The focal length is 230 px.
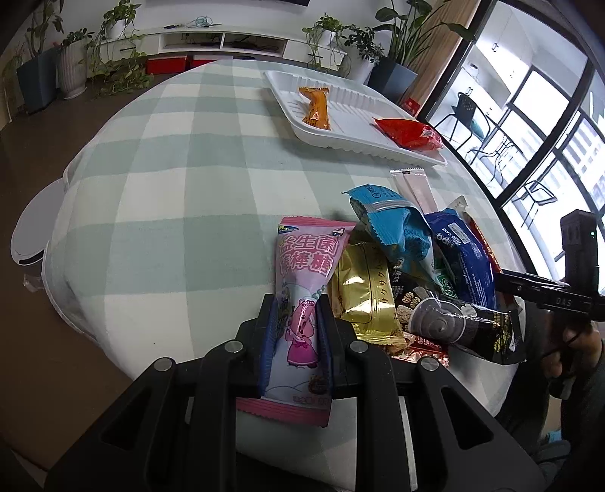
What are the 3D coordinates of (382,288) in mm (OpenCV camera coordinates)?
(54, 28, 133)

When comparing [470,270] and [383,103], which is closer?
[470,270]

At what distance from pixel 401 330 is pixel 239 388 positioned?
0.329ft

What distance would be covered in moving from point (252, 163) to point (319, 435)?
0.702ft

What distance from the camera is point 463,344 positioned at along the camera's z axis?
11.8 cm

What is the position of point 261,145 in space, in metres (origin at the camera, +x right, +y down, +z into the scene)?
(-0.034, -0.098, 0.220)

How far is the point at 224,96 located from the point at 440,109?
2.976 meters

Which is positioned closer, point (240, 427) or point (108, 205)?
point (240, 427)

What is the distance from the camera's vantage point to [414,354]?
0.119m

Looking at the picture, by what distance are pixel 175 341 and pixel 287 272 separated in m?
0.073

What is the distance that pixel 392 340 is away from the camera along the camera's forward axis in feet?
0.385

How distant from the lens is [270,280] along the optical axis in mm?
144

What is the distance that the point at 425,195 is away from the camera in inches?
9.09

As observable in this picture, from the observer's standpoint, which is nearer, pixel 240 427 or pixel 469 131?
pixel 240 427

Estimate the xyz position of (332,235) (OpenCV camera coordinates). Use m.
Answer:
(0.021, -0.004, 0.133)

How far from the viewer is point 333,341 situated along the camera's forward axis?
81mm

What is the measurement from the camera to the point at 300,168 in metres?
0.216

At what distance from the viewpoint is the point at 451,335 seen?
11.9 centimetres

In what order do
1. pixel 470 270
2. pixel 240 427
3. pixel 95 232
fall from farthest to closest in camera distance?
pixel 470 270, pixel 95 232, pixel 240 427

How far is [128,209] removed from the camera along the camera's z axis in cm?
13.9

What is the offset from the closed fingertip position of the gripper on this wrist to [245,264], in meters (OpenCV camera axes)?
(-0.031, -0.021, 0.014)

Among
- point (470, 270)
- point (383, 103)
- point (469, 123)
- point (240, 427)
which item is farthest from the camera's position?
point (469, 123)

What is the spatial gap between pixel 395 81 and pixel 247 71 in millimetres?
2099

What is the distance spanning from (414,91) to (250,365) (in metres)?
2.788

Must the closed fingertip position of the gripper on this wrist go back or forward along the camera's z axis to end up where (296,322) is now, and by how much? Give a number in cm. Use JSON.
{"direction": "back", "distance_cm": 3.2}

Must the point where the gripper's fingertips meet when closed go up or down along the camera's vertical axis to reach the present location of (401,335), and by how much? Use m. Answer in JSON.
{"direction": "down", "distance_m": 0.020}

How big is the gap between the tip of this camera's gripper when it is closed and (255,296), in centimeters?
2.4
